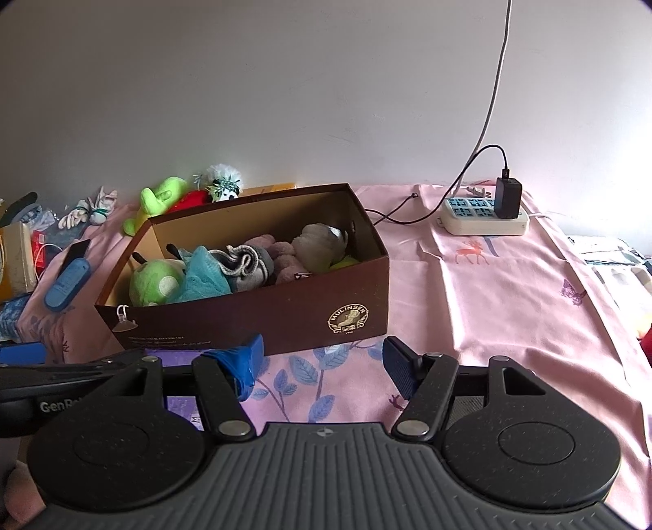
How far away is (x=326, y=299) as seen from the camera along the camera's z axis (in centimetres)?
27.9

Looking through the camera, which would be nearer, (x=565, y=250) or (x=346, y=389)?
(x=346, y=389)

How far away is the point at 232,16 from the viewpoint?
0.458 meters

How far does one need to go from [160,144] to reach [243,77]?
0.913 feet

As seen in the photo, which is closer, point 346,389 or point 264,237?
point 346,389

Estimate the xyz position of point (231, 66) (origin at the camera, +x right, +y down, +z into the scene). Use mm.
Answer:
(-207, -432, 531)

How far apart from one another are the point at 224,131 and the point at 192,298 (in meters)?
0.501

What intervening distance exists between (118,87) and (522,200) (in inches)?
40.08

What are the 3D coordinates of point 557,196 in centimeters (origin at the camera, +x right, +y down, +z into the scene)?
(63.6, -19.1, 64.3)

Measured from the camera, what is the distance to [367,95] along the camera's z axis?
564mm

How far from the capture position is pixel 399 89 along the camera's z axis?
550 millimetres

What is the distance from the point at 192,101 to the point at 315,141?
0.309 m

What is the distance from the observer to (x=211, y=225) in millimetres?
435

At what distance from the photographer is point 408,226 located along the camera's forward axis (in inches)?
20.59

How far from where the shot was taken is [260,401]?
27.9 cm

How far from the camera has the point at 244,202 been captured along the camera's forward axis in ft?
1.396

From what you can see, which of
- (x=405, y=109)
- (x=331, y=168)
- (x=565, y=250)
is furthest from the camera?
(x=331, y=168)

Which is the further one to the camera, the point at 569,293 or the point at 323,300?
the point at 569,293

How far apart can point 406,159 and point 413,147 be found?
0.107ft

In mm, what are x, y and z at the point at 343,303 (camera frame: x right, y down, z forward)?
(16, 35, 287)

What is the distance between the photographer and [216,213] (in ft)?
1.395

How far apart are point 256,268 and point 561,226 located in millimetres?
860

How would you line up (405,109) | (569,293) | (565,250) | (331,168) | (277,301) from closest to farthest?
(277,301)
(569,293)
(565,250)
(405,109)
(331,168)
